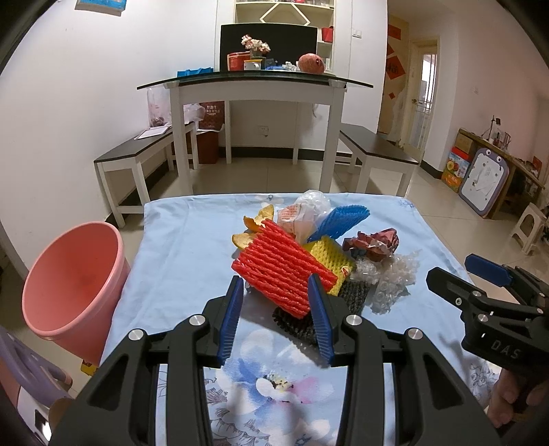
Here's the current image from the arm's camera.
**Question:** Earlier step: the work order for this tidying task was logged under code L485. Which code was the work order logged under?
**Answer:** The work order was logged under code L485.

**Question:** From the camera's point of view, is the surface at column 141, row 184 more than 60 inches away?
**Answer:** No

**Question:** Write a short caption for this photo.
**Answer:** A black gripper reaches towards a pile of cloths and plastic bags on a covered table in a bright room.

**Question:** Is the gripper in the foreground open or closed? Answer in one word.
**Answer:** Open

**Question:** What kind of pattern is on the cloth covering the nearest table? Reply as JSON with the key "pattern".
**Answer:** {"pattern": "floral"}

**Question:** Quick one: depth of the blue cloth table at column 192, row 240 in inches?
**Answer:** 11.7 inches

**Question:** Give me the range from the camera to the surface at column 388, row 76. Answer in inches.
**Answer:** 89.8 inches

